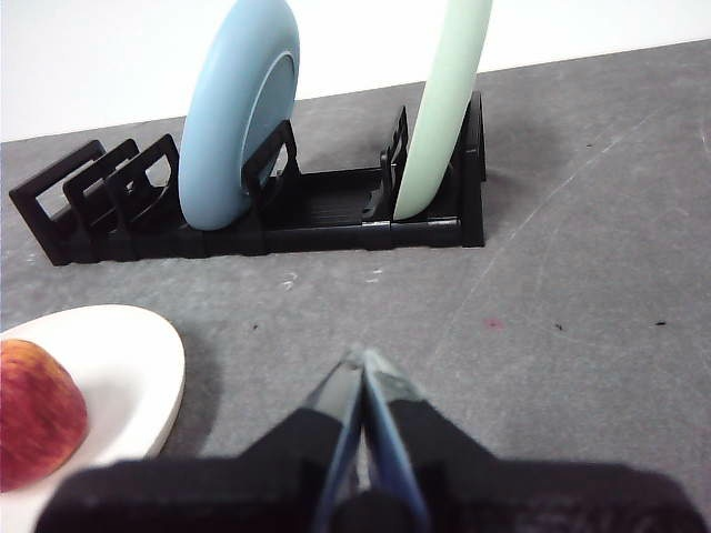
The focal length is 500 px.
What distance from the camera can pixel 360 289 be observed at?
1.177 ft

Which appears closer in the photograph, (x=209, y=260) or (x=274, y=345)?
(x=274, y=345)

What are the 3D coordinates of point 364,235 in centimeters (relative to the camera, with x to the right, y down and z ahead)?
(0.0, -2.3, 39.2)

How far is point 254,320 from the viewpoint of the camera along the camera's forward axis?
1.159 feet

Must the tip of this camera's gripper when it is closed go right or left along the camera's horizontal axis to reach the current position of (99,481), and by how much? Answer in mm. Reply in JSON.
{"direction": "left", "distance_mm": 28}

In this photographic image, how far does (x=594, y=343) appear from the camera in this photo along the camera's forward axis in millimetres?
277

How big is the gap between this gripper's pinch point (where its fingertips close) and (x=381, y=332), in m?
0.18

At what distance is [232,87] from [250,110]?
1.00 inches

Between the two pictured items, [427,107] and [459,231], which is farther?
[459,231]

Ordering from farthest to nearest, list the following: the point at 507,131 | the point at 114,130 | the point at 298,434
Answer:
the point at 114,130 → the point at 507,131 → the point at 298,434

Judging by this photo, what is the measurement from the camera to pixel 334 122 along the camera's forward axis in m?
0.66

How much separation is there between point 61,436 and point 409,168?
253mm

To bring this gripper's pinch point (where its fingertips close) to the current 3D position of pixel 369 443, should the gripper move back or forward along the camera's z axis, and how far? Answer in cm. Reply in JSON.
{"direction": "back", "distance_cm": 2.1}

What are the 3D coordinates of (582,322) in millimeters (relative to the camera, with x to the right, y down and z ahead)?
(126, 33, 291)

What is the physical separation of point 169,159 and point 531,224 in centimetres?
34.5

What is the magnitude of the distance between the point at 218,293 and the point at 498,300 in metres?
0.21

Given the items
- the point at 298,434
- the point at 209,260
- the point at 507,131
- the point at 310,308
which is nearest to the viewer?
the point at 298,434

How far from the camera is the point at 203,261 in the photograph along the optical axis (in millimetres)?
431

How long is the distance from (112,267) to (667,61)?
0.66m

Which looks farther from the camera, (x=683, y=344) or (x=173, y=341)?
(x=173, y=341)

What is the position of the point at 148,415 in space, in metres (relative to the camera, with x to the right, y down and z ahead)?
(-0.123, 0.086, 0.288)

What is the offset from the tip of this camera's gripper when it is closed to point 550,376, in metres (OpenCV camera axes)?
(0.098, 0.033, 0.131)

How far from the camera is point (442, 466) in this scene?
62mm

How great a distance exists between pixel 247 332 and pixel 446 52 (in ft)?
0.71

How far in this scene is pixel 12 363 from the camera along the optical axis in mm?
248

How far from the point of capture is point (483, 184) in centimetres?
44.7

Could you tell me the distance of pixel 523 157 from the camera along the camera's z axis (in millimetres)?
476
